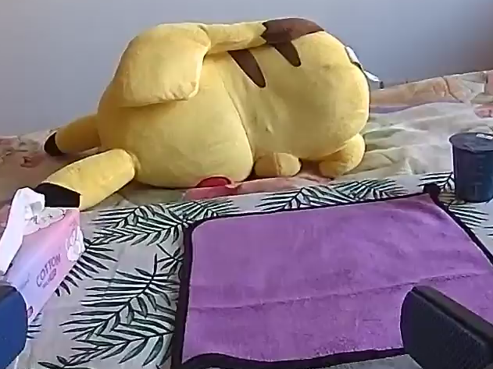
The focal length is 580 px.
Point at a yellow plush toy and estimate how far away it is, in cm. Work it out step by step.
Location: (237, 108)
Edges: (97, 108), (369, 97)
Apparent size = sqrt((369 - 97)^2 + (108 - 97)^2) = 272 px
Physical size: about 37.5 cm
Depth = focal length * physical size / apparent size = 580 * 37.5 / 272 = 80.0 cm
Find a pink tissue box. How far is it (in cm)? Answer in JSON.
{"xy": [25, 257], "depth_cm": 47.0}
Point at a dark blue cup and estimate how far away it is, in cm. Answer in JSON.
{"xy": [474, 166], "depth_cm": 60.2}
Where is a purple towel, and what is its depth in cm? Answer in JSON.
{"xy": [331, 271], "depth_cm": 50.1}
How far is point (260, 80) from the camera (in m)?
0.788
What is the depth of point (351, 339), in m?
0.397
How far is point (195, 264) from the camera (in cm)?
54.0
